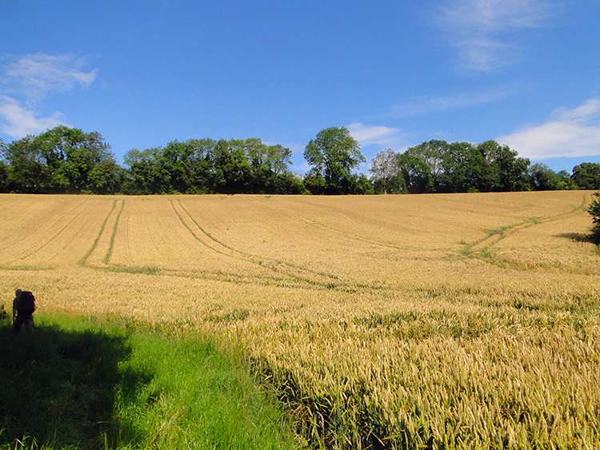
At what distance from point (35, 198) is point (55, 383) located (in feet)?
234

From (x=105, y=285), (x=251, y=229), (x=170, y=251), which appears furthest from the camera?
(x=251, y=229)

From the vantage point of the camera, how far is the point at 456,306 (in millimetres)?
8477

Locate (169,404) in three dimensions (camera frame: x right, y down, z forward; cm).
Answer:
(-142, 195, 334)

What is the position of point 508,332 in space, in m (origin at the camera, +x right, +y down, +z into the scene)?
(3.68, 1.89, 5.42)

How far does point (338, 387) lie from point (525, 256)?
2308 cm

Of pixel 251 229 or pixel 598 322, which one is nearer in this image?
pixel 598 322

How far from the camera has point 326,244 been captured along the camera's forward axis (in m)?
31.0

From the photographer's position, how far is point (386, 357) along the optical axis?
393 centimetres

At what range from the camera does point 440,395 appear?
3012 mm

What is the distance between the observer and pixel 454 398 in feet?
9.52

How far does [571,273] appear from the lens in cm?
1678

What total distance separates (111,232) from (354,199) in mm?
46563

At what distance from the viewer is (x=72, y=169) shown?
78.9 m

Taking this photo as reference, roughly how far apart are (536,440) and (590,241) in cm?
3483

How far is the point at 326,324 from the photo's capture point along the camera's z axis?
6.29m

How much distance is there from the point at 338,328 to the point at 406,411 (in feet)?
10.6

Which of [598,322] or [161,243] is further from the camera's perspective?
[161,243]

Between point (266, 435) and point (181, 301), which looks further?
point (181, 301)

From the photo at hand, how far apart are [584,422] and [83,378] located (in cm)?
541

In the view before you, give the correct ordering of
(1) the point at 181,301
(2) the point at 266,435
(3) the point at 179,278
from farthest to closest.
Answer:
1. (3) the point at 179,278
2. (1) the point at 181,301
3. (2) the point at 266,435

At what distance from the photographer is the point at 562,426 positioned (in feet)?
7.75

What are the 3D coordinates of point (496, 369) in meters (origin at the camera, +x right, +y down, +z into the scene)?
(2.26, 1.66, 3.53)
